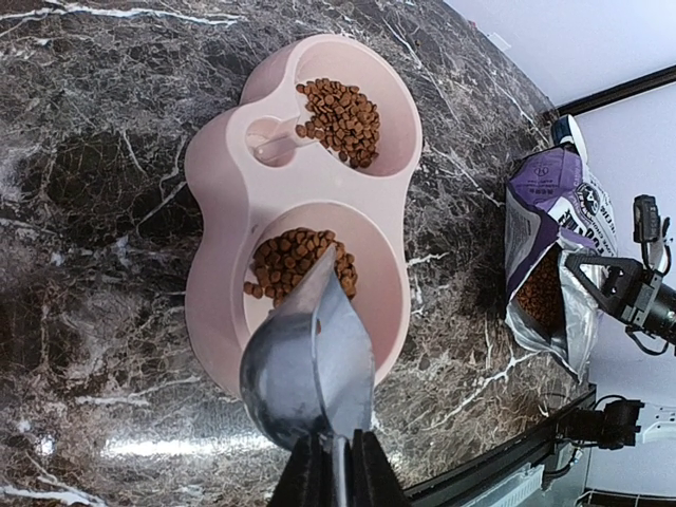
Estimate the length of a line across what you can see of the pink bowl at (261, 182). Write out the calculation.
Physical size ≈ 14.3 cm
Edge pixels: (204, 215), (403, 214)
Size in the image = √((403 - 204)² + (215 - 214)²) = 199 px
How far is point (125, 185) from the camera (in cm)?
20.5
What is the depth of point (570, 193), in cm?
37.1
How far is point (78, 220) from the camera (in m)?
0.185
